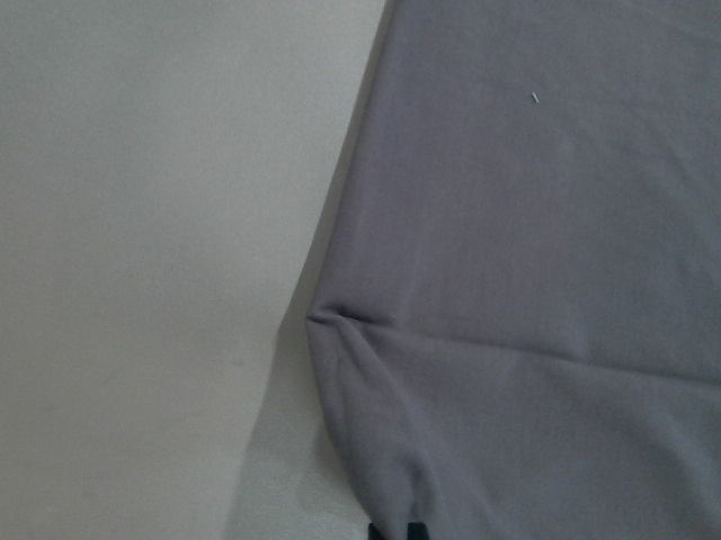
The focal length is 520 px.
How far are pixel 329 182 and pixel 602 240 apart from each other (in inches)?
4.81

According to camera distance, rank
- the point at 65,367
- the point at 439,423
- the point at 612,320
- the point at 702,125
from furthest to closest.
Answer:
the point at 702,125
the point at 612,320
the point at 439,423
the point at 65,367

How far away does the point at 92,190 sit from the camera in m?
0.19

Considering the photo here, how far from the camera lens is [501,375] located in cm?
21.2

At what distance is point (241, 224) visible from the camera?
0.20 m

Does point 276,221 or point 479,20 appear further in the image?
point 479,20

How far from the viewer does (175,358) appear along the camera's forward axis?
18.9cm

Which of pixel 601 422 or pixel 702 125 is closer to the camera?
pixel 601 422

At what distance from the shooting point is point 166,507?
18.3 centimetres

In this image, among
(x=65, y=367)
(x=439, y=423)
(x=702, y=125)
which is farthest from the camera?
(x=702, y=125)

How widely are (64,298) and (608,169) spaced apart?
228 mm

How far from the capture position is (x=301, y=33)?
0.698ft

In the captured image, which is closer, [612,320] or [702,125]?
[612,320]

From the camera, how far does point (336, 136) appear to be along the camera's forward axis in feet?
0.69

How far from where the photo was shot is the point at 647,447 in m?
0.22

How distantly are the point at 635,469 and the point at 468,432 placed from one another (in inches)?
3.10

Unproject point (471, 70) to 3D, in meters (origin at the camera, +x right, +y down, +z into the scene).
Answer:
(0.048, -0.088, 0.227)

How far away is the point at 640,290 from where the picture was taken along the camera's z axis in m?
0.23

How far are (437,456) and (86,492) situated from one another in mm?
124

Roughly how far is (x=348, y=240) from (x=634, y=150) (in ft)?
0.46

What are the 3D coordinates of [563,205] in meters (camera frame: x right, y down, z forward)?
(0.088, -0.030, 0.228)

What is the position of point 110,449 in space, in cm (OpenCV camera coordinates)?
(-8.7, 6.1, 18.1)

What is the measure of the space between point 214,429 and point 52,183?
0.346ft
